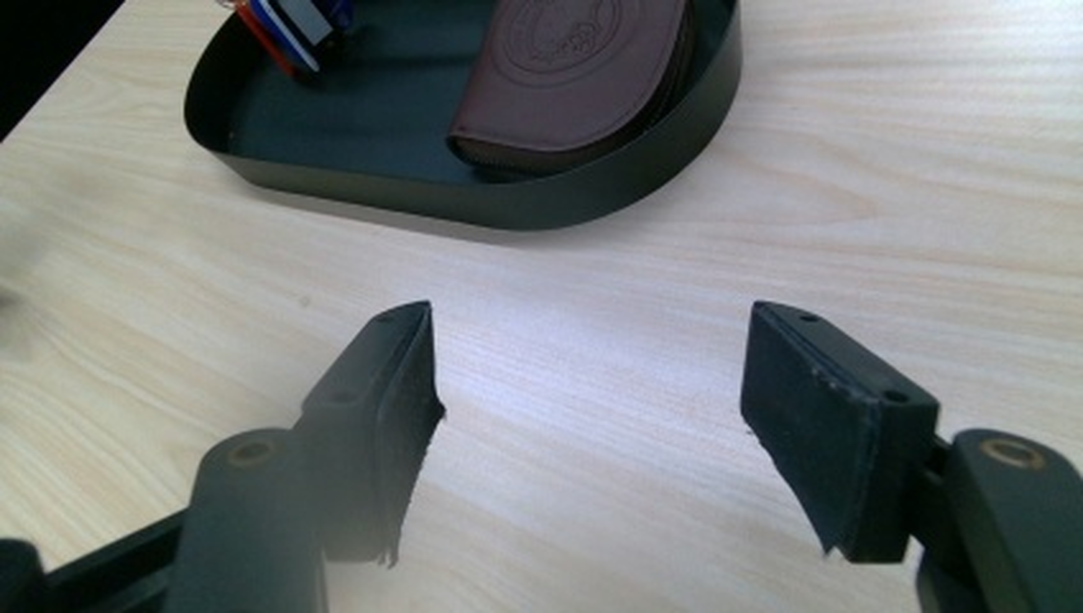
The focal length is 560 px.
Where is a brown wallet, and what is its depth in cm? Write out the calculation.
Position in the image: (581, 65)
Endpoints: (466, 86), (678, 86)
Apparent span = 678 - 466 = 212 px
Physical span ≈ 8.4 cm
Depth = focal length * physical span / apparent span = 560 * 8.4 / 212 = 22.2 cm
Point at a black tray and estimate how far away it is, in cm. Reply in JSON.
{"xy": [335, 136], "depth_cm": 29.0}
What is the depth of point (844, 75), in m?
0.202
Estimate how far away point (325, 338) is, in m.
0.231
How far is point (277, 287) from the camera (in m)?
0.254
